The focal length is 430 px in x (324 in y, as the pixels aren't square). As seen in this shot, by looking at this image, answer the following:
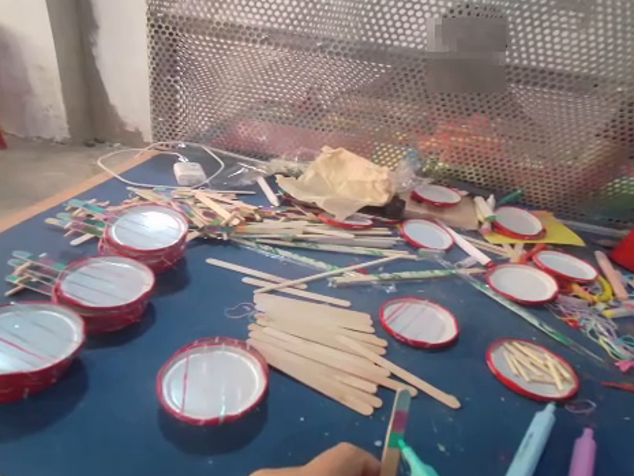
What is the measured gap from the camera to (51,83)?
2.195 meters

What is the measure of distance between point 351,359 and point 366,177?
0.324 metres

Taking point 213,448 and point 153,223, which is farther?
point 153,223

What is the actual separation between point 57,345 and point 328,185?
1.394 feet

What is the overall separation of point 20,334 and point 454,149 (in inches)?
25.59

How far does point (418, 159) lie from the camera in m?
0.673

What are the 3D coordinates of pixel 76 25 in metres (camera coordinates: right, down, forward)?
(-1.202, -1.404, 2.011)

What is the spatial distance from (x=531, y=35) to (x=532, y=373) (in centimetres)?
390.8

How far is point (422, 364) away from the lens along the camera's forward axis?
1.224 ft

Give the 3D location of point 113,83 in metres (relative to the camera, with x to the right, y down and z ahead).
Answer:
(-1.111, -1.123, 2.235)

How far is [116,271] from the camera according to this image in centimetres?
36.2

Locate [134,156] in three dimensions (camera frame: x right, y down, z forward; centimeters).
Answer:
(-30.7, -18.2, 69.6)

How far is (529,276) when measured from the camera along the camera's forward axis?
51.2 centimetres

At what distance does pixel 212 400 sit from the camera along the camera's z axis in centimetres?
28.1

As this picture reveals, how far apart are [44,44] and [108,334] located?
244.5 cm

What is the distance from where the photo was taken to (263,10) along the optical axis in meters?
5.427

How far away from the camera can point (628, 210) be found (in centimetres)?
72.9

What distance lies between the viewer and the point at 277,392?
0.324 m

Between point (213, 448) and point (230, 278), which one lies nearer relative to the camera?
point (213, 448)

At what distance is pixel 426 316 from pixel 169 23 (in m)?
0.608
